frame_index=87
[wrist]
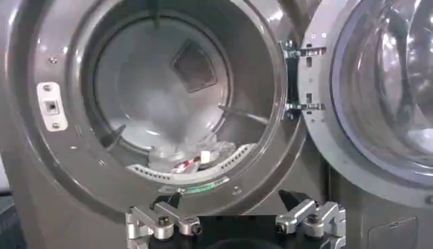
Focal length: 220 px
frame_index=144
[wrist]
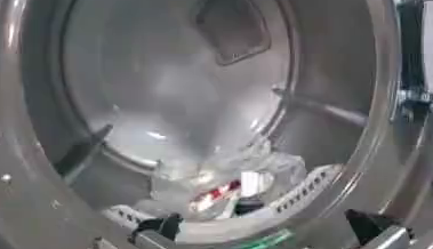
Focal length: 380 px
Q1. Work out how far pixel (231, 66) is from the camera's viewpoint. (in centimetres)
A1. 24.3 centimetres

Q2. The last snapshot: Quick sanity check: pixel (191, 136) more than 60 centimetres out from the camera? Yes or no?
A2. No

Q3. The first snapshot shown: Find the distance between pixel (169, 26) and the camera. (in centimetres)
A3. 24.6 centimetres

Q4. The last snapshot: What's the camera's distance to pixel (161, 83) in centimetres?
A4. 24.8 centimetres

